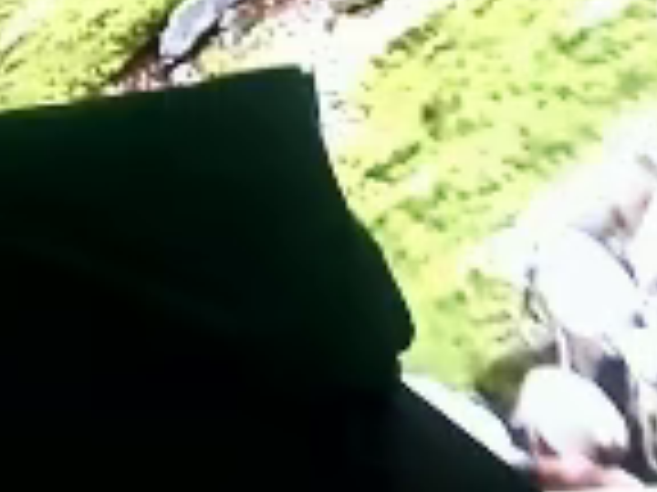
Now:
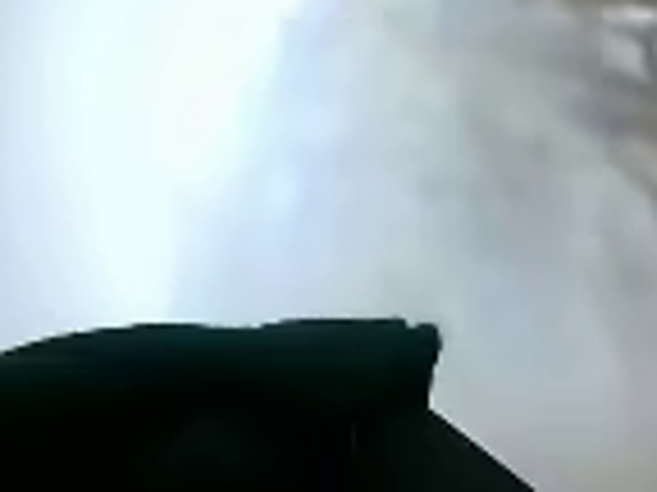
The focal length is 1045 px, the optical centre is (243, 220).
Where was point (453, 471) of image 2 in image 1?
on the gripper
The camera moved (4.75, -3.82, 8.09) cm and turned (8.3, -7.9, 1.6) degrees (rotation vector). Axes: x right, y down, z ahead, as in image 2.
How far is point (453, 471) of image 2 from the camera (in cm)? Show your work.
Same point in image 1: it moves with the camera, so can't triangulate
Depth by eye ≈ 11.8 cm
